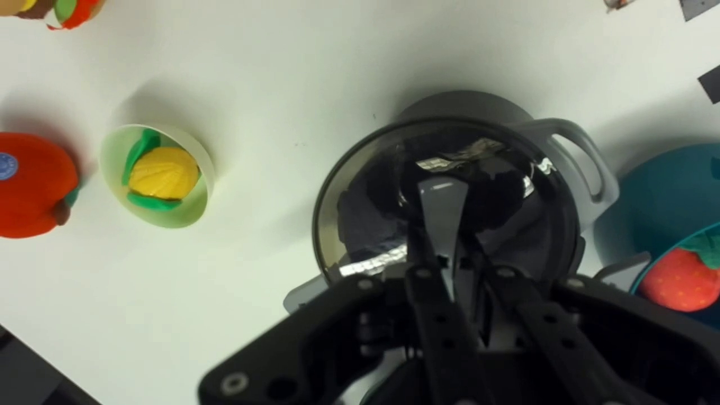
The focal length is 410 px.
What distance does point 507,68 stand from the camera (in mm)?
237

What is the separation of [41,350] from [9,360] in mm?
2107

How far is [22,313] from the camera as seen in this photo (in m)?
0.481

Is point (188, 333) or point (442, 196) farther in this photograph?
point (188, 333)

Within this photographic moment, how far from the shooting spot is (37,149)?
30.3 centimetres

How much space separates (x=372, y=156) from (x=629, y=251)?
0.489 ft

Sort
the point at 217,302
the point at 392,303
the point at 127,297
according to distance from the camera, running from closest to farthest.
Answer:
the point at 392,303 → the point at 217,302 → the point at 127,297

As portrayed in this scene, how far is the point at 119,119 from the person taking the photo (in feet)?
1.013

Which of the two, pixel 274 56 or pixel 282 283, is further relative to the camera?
pixel 282 283

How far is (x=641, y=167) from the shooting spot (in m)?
0.239

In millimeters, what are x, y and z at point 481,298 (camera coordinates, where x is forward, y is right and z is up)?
(132, 38, -30)

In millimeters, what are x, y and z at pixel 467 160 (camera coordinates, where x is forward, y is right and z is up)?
(165, 42, 17)

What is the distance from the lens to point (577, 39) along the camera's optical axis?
0.222 metres

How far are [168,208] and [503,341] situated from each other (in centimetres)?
23.2

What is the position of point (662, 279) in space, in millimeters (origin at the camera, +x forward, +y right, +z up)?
(229, 166, -42)

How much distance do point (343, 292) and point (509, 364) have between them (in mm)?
47

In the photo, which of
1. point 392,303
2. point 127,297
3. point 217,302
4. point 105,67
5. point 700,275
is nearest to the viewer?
point 392,303

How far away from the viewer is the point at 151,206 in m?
0.274

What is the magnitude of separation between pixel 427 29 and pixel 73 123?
27.6 centimetres

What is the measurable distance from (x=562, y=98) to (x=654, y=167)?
0.207ft

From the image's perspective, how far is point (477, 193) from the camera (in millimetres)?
168

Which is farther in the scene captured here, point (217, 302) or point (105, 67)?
point (217, 302)

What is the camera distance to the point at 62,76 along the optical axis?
300 millimetres
